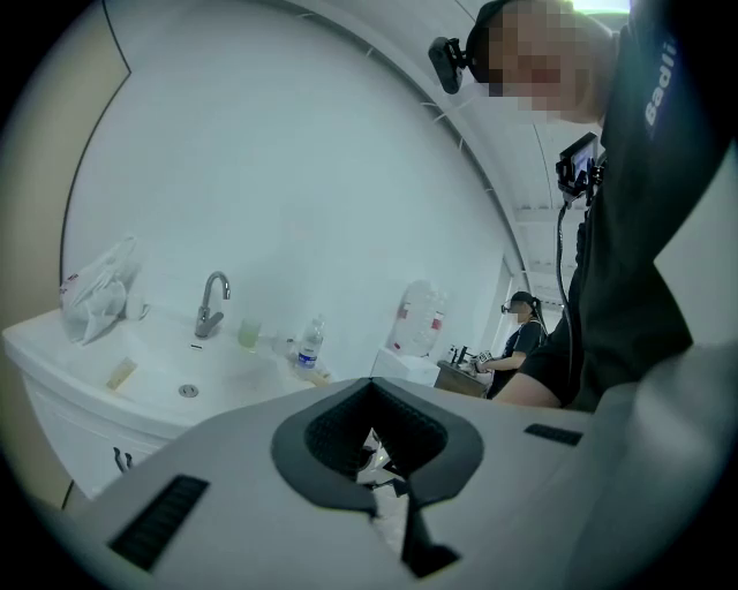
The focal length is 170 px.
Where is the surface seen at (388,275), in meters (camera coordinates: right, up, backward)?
(0.110, 0.113, -1.016)

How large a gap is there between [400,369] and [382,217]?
85.2cm

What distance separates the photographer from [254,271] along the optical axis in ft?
2.062

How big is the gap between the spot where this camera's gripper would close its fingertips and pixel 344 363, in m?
0.911

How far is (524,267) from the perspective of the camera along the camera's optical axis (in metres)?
2.937

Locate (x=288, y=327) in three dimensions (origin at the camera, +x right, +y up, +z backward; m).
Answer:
(-0.366, -0.149, -0.744)

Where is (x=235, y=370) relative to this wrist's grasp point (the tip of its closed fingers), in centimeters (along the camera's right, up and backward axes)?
(-48.8, -21.9, -39.9)

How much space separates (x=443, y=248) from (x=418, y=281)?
1.539 ft

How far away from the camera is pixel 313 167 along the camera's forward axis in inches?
26.63

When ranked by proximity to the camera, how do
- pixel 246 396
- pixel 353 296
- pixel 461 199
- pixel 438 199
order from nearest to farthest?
1. pixel 246 396
2. pixel 353 296
3. pixel 438 199
4. pixel 461 199

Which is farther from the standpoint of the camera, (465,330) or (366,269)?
(465,330)

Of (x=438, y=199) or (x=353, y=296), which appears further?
(x=438, y=199)

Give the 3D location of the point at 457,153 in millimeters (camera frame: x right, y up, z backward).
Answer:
(820, 1324, -1262)

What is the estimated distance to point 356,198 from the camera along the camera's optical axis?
0.825 metres

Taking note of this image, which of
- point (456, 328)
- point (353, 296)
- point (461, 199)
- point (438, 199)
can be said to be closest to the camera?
point (353, 296)

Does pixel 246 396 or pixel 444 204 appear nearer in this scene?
pixel 246 396

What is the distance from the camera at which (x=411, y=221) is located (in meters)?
1.052

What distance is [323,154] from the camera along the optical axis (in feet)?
2.255

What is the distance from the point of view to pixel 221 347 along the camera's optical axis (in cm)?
51.7

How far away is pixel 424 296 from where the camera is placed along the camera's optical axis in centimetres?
97.8

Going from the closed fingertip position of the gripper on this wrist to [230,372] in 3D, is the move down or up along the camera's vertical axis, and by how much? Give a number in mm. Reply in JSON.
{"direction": "down", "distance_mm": 225}

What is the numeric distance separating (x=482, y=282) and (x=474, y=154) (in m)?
1.387

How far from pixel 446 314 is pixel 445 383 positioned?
0.625 m

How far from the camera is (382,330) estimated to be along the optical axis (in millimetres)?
1060

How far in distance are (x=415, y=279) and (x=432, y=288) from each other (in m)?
0.190

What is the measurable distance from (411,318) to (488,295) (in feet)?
5.460

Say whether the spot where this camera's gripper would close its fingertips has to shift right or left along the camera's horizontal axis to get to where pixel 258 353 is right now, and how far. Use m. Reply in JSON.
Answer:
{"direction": "left", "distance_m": 0.445}
